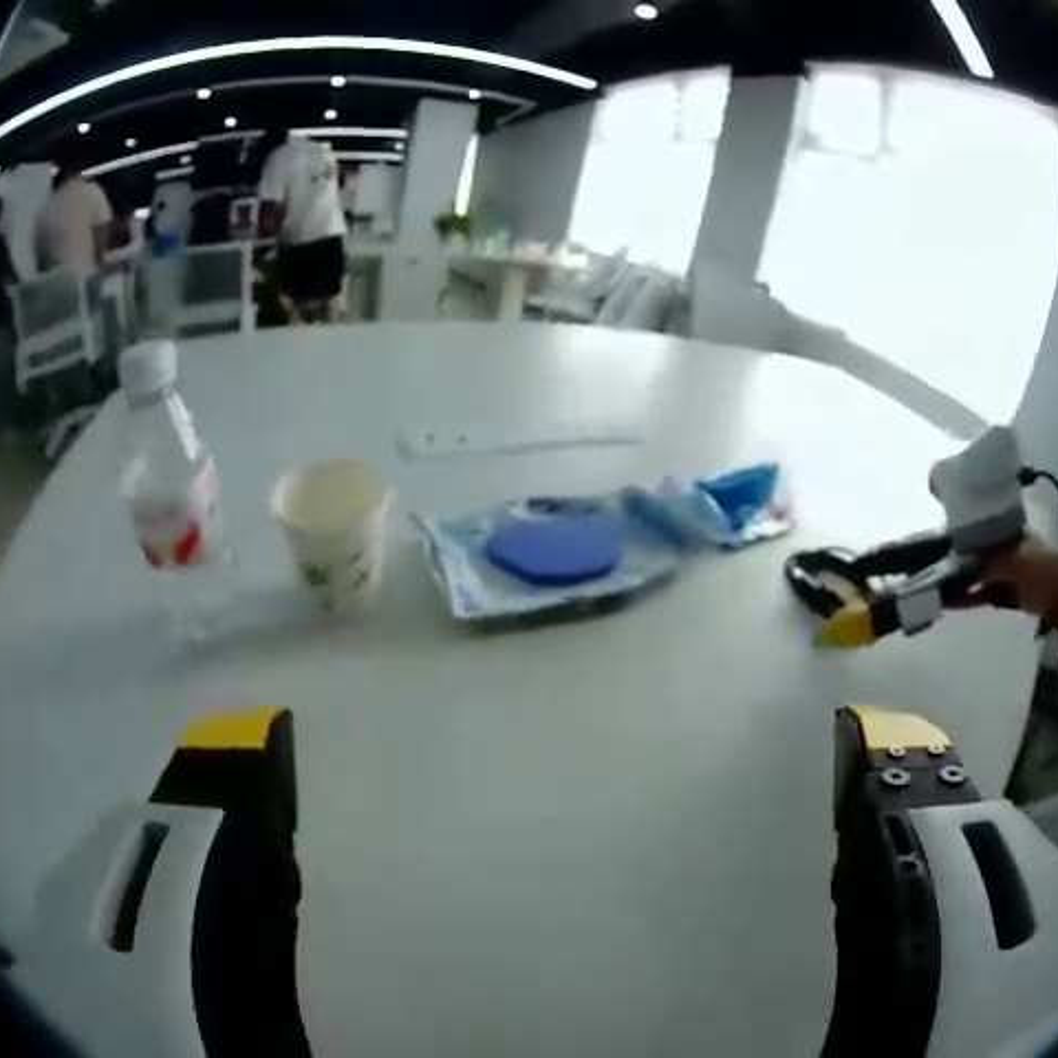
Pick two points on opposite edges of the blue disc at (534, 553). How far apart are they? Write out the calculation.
Actual size ≈ 10.1 cm
Edges: (488, 557), (620, 546)
Size in the image = √((620 - 488)² + (557 - 546)²) = 132 px
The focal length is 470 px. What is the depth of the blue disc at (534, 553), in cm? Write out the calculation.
Depth = focal length · actual size / size in the image = 470 · 10.1 / 132 = 36.0 cm
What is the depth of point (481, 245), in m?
2.985
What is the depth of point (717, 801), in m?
0.206
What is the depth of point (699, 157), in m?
2.547
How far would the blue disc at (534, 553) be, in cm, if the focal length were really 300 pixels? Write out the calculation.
Depth = focal length · actual size / size in the image = 300 · 10.1 / 132 = 23.0 cm
